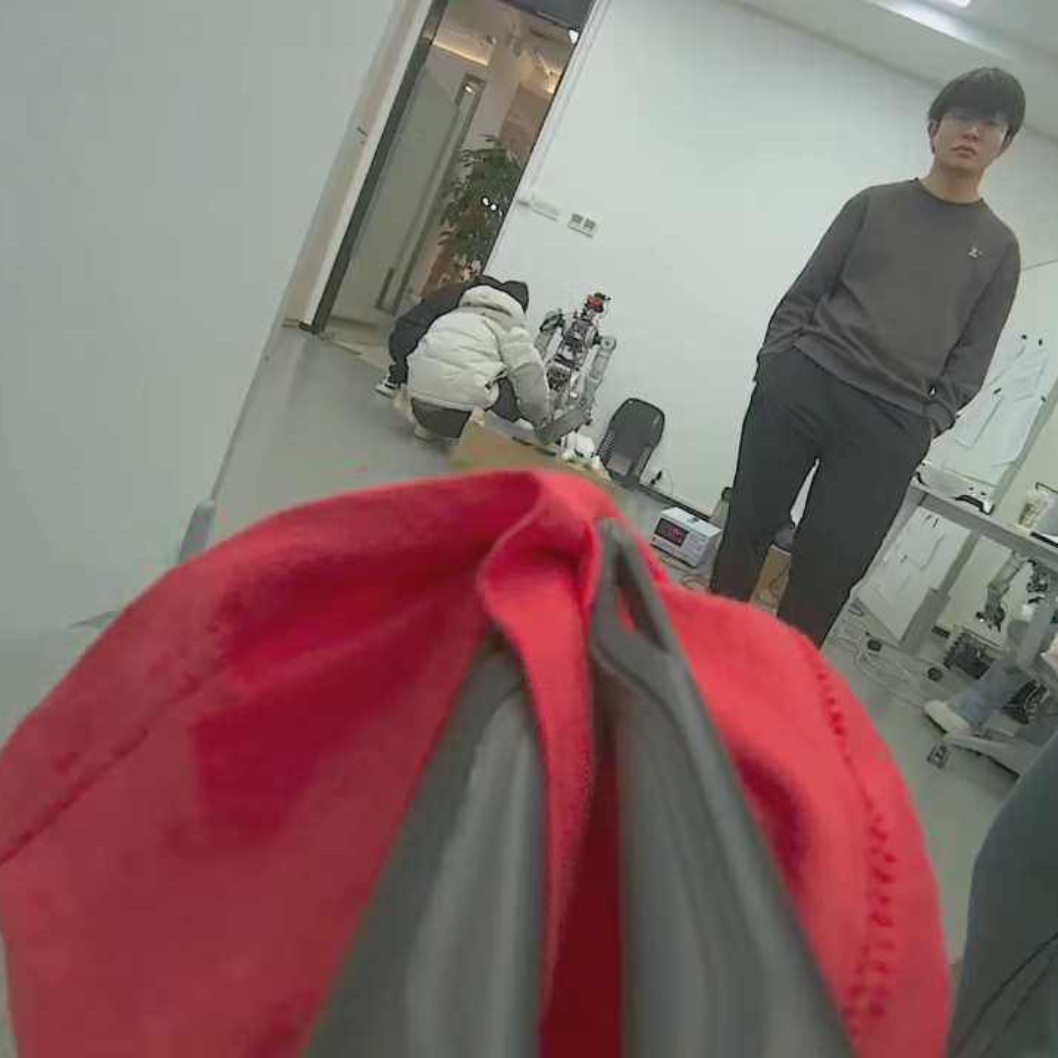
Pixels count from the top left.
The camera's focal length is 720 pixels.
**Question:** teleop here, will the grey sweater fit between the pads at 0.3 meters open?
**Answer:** No.

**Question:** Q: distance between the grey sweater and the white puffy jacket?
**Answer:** 1.75 meters.

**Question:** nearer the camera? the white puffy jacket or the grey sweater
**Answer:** The grey sweater.

